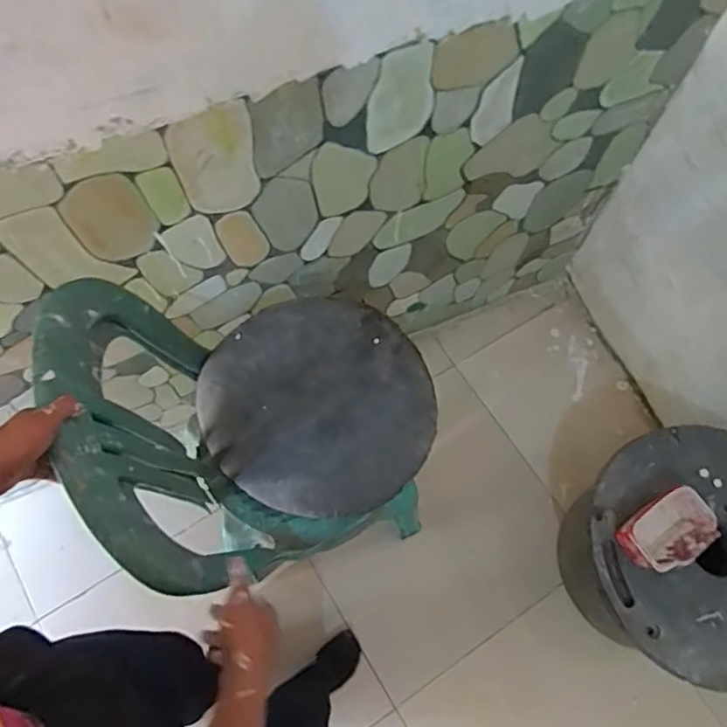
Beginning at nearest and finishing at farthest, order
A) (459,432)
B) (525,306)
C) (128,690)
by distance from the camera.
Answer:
(128,690)
(459,432)
(525,306)

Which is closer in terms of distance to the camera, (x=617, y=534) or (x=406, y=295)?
(x=617, y=534)

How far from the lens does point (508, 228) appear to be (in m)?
1.402

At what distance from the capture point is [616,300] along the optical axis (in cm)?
163.8

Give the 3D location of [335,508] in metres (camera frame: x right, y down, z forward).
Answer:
(-0.046, 0.236, 0.974)

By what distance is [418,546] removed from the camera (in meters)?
1.498

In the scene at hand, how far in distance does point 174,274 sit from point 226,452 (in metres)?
0.311

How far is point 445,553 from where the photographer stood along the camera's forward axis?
1.484 metres

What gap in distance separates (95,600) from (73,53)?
1256 mm

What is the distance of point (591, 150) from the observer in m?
1.255

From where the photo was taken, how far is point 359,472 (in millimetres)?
963

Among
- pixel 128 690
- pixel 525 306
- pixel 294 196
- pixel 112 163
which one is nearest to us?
pixel 128 690

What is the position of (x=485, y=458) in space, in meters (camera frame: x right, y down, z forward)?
(0.315, 0.245, 1.554)

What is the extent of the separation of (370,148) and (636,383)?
1086 millimetres

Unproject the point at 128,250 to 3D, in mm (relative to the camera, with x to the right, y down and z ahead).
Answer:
(-355, -171, 912)

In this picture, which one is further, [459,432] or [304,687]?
[459,432]

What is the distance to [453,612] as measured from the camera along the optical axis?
143.7 centimetres

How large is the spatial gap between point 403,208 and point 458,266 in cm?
35.0

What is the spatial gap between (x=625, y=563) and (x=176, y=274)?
99.9 centimetres

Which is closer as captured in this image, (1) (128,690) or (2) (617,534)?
(1) (128,690)

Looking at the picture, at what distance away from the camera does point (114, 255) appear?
2.976ft

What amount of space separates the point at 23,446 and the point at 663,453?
1171mm

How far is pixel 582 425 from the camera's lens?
1.603 m
